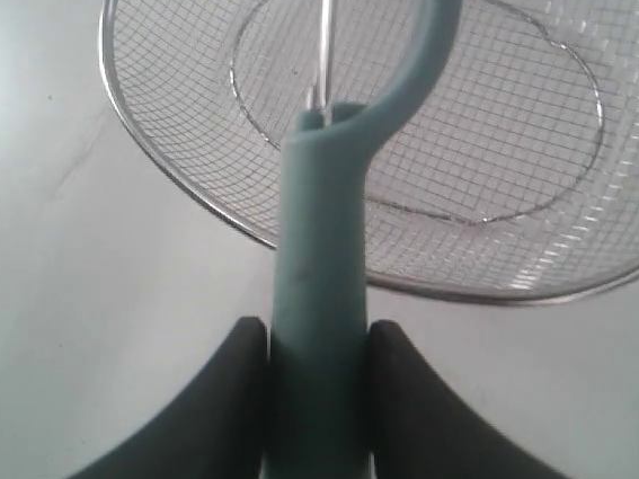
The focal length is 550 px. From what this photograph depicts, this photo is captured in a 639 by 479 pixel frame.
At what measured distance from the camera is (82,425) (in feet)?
1.064

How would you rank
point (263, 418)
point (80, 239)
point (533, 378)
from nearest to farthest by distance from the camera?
point (263, 418) < point (533, 378) < point (80, 239)

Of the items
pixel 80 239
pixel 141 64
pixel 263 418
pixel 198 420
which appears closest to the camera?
pixel 198 420

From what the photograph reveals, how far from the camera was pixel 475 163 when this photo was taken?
0.922 ft

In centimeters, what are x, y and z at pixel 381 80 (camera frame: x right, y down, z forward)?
(3.4, -8.8, 30.4)

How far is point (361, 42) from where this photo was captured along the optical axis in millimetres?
312

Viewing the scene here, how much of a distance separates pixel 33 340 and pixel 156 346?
0.290ft

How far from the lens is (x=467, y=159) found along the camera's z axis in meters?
0.283

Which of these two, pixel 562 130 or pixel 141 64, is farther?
pixel 141 64

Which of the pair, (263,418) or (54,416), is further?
(54,416)

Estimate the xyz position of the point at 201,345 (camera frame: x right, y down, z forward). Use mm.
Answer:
(-66, 59, 311)

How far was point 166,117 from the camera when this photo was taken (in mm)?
324

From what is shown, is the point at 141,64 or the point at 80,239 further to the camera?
the point at 80,239

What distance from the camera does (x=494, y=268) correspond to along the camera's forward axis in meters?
0.273

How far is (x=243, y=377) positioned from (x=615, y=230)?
0.224m

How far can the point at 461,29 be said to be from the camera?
0.295 m

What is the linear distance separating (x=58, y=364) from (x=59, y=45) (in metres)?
0.217

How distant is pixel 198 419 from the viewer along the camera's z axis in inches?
3.24

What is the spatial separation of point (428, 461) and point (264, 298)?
239 mm

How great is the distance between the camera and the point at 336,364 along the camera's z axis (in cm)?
10.3

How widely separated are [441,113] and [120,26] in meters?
0.181

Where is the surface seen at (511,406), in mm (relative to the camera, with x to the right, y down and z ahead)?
(87, 76, 260)

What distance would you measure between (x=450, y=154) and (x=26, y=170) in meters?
0.280
